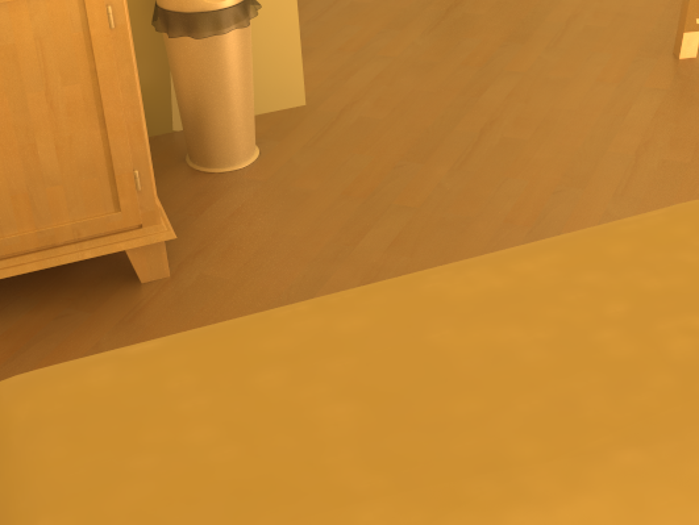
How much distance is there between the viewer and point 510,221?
8.32ft

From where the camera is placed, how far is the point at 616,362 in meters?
1.41

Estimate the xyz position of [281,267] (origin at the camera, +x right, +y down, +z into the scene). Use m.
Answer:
(-0.14, 0.01, 2.43)

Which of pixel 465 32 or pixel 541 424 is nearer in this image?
pixel 541 424

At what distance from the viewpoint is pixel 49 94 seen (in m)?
2.14

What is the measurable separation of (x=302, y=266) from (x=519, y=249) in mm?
854

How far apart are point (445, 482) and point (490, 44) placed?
2335 millimetres

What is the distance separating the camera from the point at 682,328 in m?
1.46

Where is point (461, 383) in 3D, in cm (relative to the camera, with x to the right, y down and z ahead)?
(13, 14, 140)

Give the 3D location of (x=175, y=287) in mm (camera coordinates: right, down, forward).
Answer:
(-354, 50, 2393)

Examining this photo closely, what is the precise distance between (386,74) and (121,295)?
3.94ft

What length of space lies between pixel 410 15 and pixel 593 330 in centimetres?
235

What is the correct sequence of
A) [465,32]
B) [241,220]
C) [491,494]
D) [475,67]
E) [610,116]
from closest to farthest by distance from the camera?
1. [491,494]
2. [241,220]
3. [610,116]
4. [475,67]
5. [465,32]

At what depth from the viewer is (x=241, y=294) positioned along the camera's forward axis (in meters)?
2.36

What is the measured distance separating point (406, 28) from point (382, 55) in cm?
23

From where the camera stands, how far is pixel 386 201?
264 cm

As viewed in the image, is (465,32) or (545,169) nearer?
(545,169)

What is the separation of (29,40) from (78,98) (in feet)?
0.47

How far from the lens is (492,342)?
1464mm

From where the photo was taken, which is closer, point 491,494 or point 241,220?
point 491,494

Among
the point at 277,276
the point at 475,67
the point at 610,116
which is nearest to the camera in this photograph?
the point at 277,276

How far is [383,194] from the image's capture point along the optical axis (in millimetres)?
2672

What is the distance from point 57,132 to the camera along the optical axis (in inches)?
86.1
